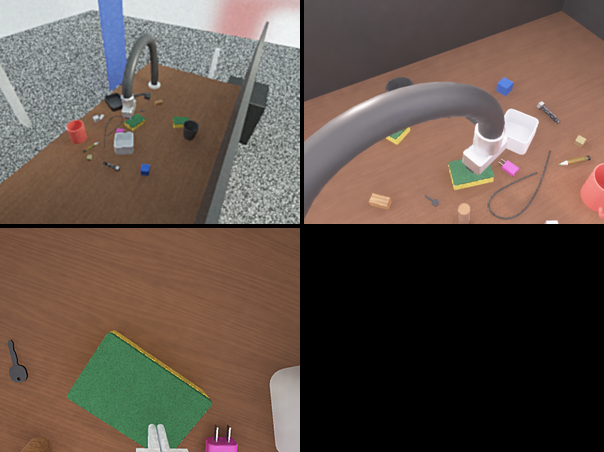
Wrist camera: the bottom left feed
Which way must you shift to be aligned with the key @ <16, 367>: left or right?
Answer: I'm going with left.
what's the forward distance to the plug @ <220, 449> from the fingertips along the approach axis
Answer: 2.9cm.
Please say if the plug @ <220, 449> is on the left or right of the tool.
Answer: It's right for the plug @ <220, 449>.
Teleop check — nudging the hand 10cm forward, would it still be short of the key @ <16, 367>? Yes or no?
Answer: no
